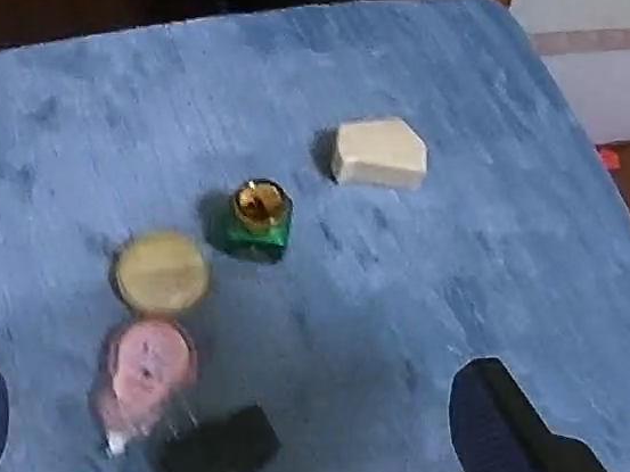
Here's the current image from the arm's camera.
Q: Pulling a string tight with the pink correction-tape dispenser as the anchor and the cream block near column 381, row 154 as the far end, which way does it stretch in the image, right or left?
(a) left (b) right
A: b
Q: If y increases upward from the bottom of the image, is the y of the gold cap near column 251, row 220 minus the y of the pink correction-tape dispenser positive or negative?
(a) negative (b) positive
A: b
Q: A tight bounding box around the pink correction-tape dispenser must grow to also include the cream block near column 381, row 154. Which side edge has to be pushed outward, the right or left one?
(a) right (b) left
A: a
